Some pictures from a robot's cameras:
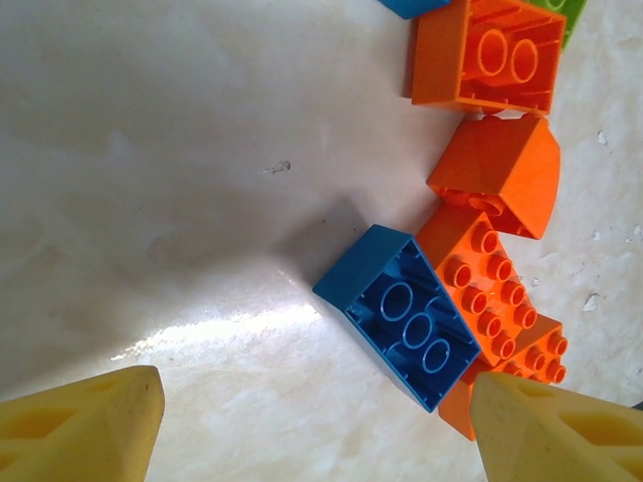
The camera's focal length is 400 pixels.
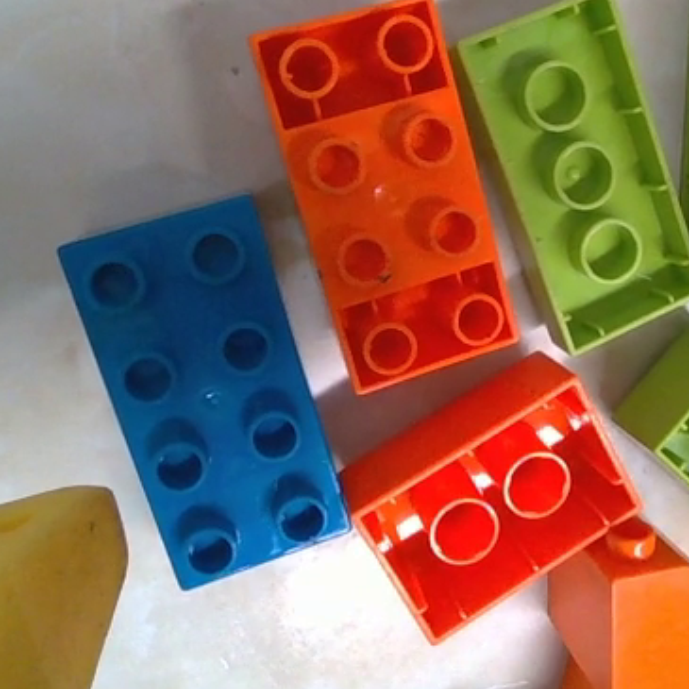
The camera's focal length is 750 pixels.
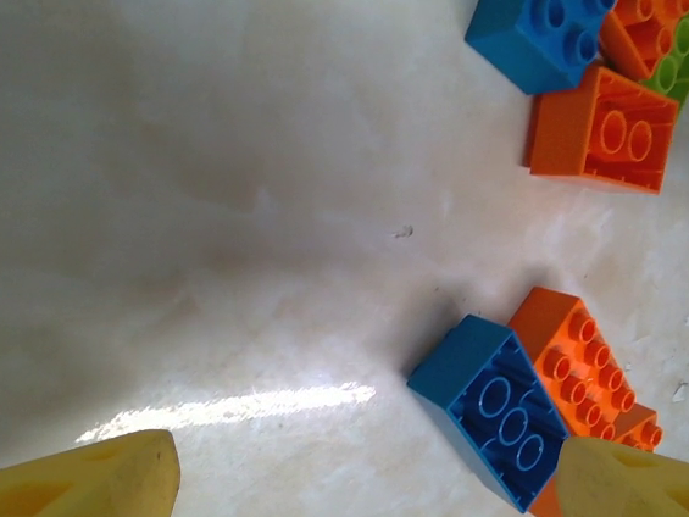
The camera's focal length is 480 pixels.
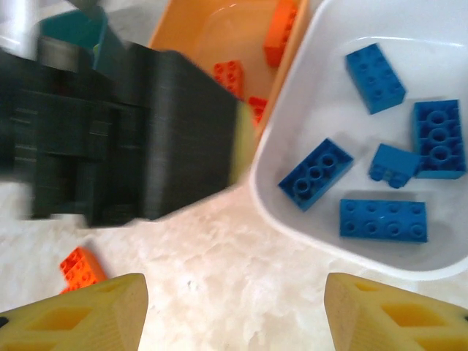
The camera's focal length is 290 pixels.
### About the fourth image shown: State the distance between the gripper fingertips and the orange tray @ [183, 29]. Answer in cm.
34.7 cm

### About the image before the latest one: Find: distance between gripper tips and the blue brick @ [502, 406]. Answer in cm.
6.7 cm

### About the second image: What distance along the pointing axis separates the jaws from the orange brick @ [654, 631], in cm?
2.4 cm

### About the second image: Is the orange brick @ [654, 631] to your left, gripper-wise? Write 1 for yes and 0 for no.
0

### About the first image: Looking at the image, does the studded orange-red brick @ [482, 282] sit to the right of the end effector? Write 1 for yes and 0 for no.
1

